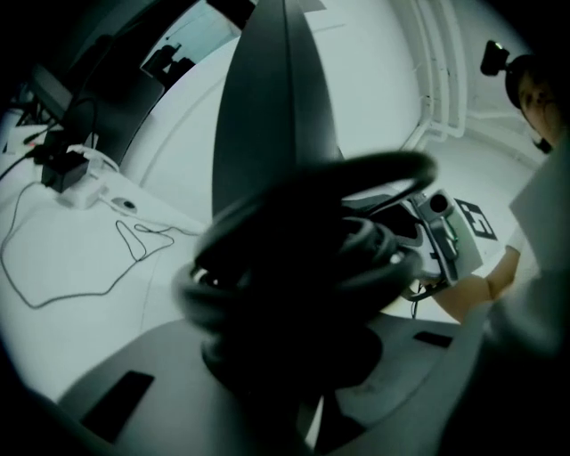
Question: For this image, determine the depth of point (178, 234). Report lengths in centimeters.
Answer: 28.6

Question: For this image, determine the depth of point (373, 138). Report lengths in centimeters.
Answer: 66.8

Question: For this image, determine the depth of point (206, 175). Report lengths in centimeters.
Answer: 40.8

